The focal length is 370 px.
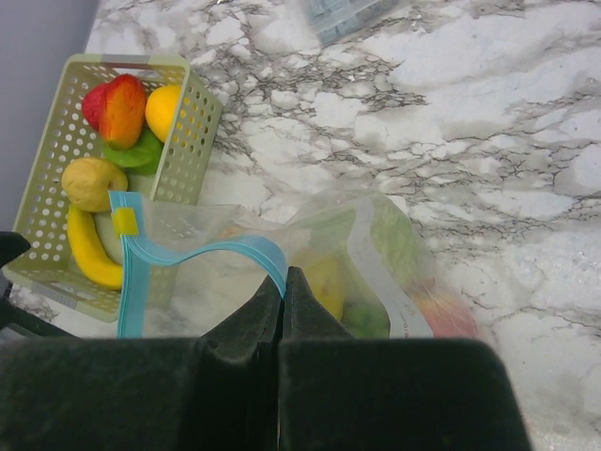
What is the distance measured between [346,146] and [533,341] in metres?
0.257

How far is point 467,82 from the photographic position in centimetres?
36.9

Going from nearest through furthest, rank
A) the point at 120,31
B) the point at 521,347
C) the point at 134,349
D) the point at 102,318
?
1. the point at 134,349
2. the point at 521,347
3. the point at 102,318
4. the point at 120,31

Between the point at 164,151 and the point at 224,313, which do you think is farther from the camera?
the point at 224,313

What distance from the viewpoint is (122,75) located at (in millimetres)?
440

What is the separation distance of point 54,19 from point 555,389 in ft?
2.723

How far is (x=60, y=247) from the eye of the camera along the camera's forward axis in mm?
505

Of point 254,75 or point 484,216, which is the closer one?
point 484,216

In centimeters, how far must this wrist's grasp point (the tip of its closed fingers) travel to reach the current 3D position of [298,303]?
4.5

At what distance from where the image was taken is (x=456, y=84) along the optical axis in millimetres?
373

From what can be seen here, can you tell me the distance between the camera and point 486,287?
1.100 feet

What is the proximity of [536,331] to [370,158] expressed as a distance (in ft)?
0.732

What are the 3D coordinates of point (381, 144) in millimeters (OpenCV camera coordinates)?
(84, -88, 392)

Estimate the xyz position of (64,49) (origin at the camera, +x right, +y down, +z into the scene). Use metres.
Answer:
(-0.404, -0.301, 0.616)

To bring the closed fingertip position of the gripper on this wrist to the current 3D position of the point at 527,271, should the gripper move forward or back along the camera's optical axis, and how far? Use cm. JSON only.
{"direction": "forward", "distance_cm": 17.7}

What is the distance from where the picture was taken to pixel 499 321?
328 mm

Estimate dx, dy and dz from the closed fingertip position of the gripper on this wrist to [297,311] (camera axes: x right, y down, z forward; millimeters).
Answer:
(5, 2, -52)

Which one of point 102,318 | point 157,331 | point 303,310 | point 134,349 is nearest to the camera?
point 134,349

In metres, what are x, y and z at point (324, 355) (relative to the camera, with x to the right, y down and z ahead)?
(0.002, 0.011, 0.033)

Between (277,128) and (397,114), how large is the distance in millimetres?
140

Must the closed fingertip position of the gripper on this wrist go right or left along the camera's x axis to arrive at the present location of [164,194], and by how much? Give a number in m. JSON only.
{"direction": "left", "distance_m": 0.145}

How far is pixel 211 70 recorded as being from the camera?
19.28 inches

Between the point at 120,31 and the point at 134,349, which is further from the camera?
the point at 120,31

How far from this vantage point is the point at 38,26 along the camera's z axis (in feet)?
1.890

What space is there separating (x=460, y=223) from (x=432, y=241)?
1.24 inches

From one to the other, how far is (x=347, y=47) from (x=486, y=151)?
197 mm

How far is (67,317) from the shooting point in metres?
0.518
